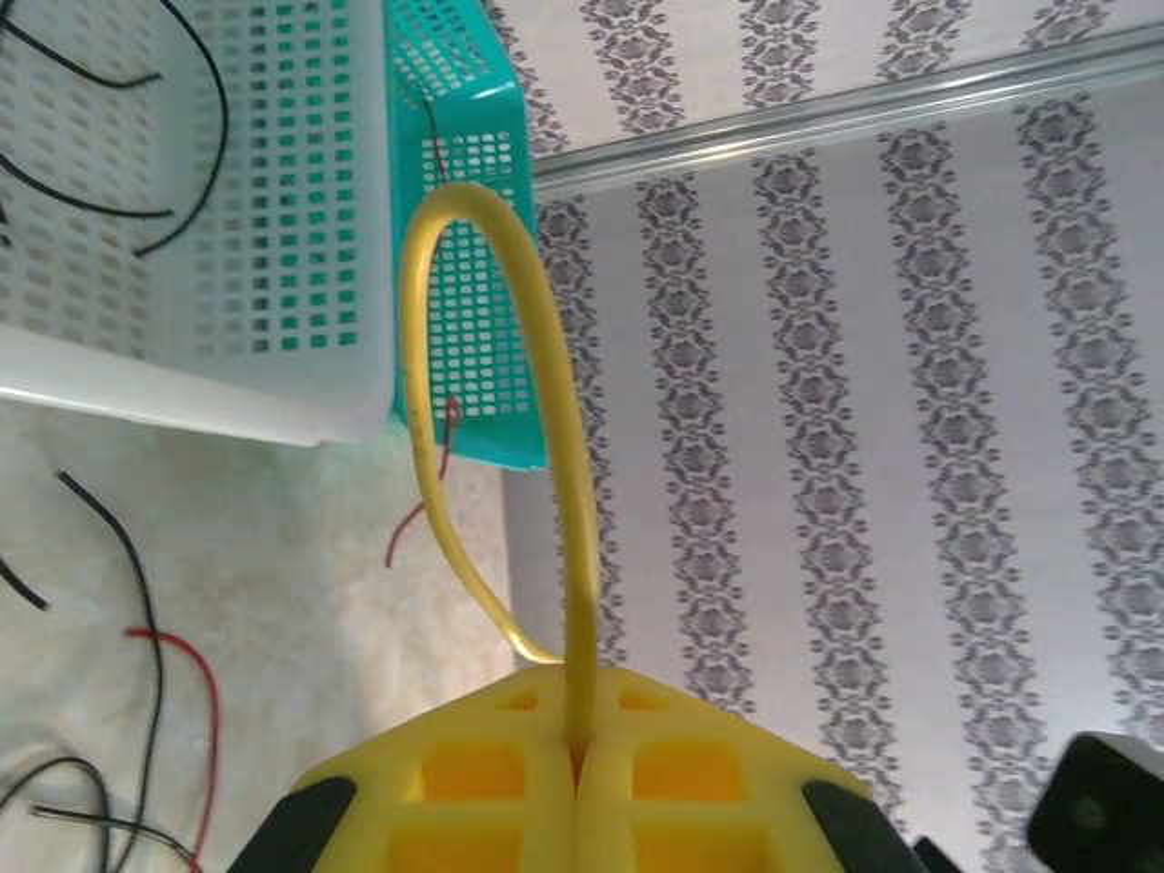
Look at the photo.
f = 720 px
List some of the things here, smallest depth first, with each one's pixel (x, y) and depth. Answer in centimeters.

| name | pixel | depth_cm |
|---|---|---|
| white plastic basket | [270, 319] | 33.9 |
| teal plastic basket | [457, 100] | 61.6 |

